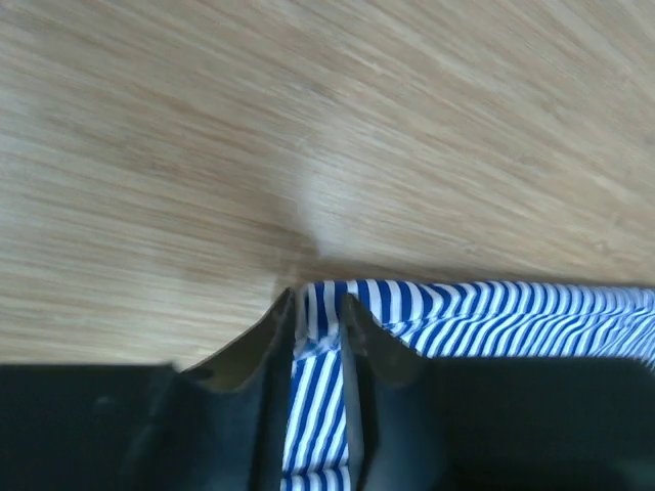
[INFO] the striped cloth at column 513, row 317 depth: 8.1 inches
[INFO] the point at column 321, row 413 or the point at column 426, row 85 nearer camera: the point at column 426, row 85
[INFO] the point at column 395, row 345 depth: 3.6 inches
